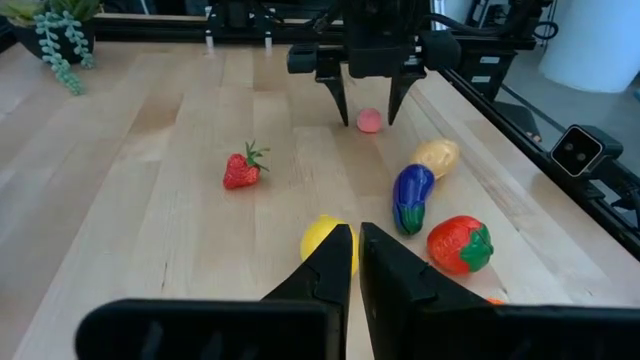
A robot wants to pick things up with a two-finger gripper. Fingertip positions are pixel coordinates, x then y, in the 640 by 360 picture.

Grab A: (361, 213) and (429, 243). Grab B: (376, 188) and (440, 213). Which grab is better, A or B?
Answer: B

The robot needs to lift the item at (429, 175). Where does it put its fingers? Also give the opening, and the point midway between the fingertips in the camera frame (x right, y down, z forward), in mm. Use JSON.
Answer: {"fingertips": [[378, 194], [436, 215]], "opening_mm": 55, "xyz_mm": [77, 20, 298]}

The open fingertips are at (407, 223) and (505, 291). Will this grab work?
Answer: Yes

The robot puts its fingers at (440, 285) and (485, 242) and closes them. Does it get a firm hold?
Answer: Yes

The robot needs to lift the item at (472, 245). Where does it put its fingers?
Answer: [[409, 227], [502, 286]]

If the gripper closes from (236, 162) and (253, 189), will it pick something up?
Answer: Yes

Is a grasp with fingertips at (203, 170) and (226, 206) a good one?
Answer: No

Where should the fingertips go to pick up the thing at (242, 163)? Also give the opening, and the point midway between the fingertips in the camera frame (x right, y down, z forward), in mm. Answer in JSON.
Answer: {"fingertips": [[206, 173], [279, 175]], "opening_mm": 70, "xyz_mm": [-77, -9, 312]}

